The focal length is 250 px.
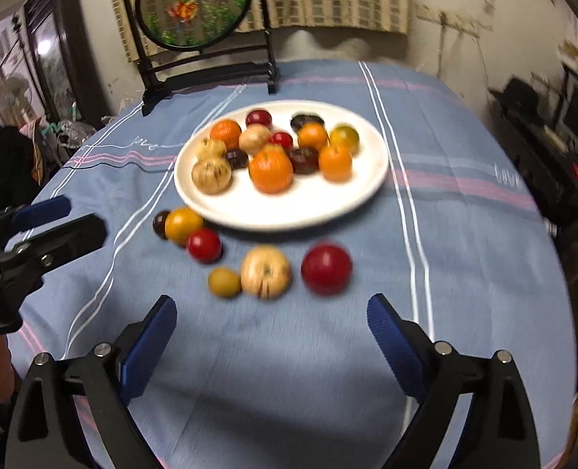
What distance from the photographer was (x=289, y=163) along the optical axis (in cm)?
24.8

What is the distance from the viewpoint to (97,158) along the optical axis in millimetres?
378

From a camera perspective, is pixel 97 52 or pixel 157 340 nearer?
pixel 157 340

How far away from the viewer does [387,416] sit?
0.128 metres

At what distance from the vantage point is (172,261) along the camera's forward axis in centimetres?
22.5

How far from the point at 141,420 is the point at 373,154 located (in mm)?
352

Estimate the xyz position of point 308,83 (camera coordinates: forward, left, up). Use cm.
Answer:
(47.3, -4.8, 33.3)

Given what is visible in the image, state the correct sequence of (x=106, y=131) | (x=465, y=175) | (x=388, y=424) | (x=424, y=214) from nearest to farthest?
(x=388, y=424)
(x=424, y=214)
(x=465, y=175)
(x=106, y=131)

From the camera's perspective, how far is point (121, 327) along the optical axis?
0.179 m

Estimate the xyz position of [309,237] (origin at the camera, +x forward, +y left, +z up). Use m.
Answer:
(0.228, -0.019, -0.002)

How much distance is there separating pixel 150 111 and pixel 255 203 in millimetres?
496

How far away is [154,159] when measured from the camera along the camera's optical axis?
1.153ft

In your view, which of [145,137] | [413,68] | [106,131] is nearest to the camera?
[145,137]

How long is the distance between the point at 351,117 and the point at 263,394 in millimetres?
339

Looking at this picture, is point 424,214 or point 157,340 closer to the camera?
point 157,340

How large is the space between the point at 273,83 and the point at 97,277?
0.489 metres

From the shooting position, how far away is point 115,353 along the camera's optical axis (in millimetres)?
62

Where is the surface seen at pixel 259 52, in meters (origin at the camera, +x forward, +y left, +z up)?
(0.954, 0.128, 0.876)

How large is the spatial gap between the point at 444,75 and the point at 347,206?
3.862ft

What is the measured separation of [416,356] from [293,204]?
0.202m

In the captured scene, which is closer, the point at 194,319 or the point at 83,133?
the point at 194,319

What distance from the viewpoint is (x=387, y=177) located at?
0.886 feet

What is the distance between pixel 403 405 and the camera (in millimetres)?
131
